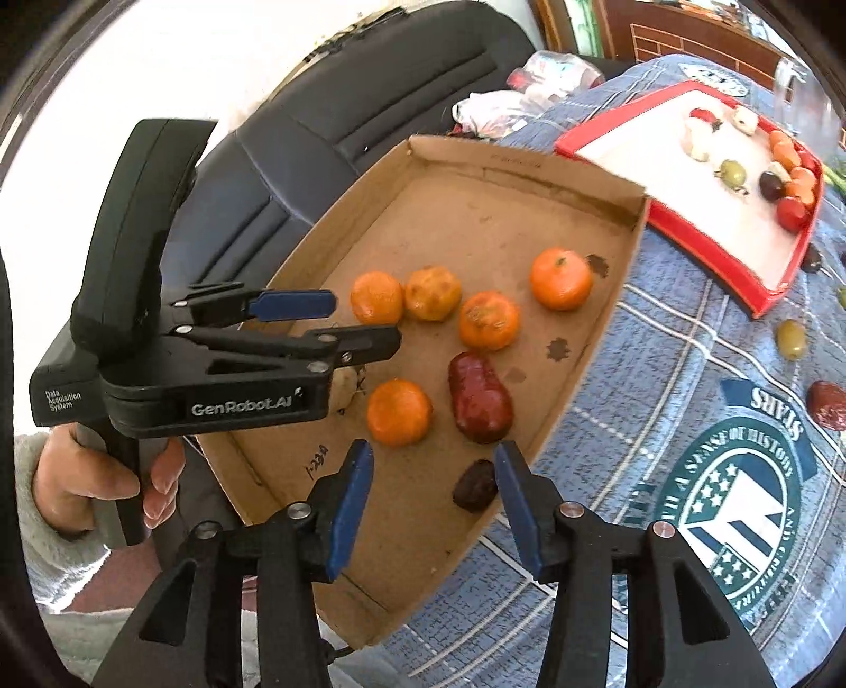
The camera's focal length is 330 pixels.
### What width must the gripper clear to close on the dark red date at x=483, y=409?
0.028 m.

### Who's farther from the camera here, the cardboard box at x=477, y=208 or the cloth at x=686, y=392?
The cardboard box.

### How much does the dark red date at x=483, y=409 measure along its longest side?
0.046 m.

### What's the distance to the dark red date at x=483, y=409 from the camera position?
0.147 m.

